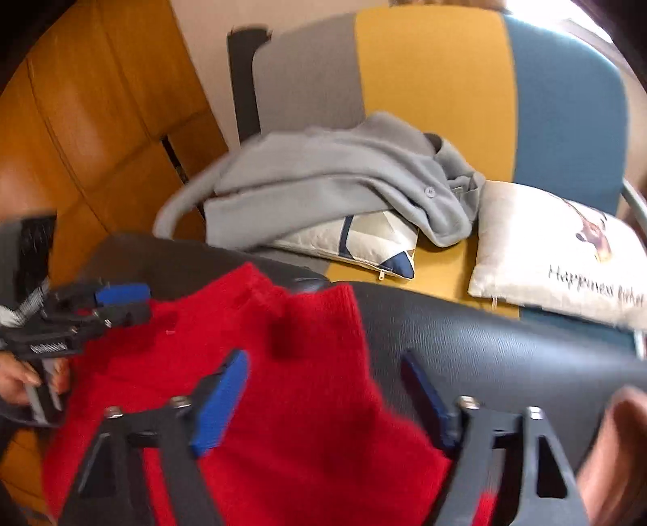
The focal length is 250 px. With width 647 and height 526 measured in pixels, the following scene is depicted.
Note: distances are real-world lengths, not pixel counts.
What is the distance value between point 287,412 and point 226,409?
0.273 feet

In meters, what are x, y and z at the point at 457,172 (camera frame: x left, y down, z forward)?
(-0.281, -0.227, 0.433)

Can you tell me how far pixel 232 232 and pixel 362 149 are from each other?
323 millimetres

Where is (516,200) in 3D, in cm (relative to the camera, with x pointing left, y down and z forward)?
(-36.3, -15.2, 34.6)

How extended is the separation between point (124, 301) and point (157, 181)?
91.4 cm

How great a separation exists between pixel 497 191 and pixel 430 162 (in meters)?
0.153

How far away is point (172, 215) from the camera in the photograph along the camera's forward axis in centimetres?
55.0

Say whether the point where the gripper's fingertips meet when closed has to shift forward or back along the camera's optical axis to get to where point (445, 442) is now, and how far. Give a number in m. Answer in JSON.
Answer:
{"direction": "back", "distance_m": 0.073}

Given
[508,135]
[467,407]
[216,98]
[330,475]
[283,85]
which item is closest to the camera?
[467,407]

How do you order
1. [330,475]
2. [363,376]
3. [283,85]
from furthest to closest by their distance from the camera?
[283,85] → [363,376] → [330,475]

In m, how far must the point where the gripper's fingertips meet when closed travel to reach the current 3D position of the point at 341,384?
0.043

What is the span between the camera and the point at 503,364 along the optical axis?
137 millimetres

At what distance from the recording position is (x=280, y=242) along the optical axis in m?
0.493

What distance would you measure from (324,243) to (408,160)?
9.01 inches

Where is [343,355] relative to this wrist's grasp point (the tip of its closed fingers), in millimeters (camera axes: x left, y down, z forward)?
(-13, 15, 39)

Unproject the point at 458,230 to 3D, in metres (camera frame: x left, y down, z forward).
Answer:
(-0.250, -0.094, 0.407)

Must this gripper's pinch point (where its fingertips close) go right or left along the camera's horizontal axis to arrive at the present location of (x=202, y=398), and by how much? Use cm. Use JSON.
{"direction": "left", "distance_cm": 4.2}

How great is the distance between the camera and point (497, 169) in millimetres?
426

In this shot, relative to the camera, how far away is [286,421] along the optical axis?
0.488ft

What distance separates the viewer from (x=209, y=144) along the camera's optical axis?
1.000 meters

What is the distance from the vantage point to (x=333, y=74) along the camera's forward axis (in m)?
0.488

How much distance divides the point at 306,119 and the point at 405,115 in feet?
0.952

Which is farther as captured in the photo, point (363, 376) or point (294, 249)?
point (294, 249)

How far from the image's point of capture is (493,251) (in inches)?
12.91

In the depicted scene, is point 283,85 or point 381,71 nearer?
point 381,71

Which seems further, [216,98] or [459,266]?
[216,98]

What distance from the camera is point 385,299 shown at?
0.664 ft
